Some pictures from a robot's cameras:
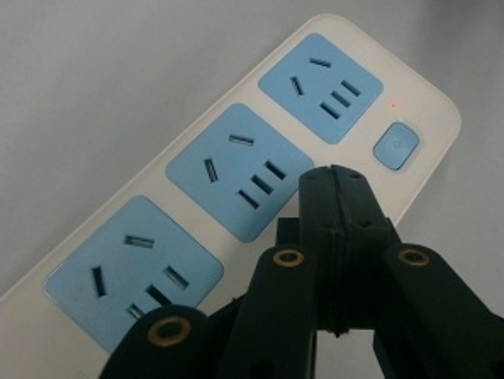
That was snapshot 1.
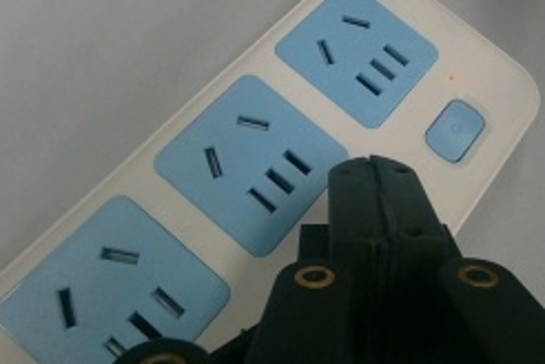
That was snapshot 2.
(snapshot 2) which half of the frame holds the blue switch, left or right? Right.
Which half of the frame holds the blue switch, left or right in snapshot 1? Right.
